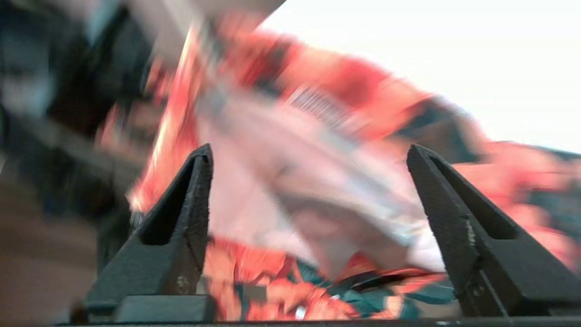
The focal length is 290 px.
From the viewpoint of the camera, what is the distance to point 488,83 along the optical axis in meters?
0.331
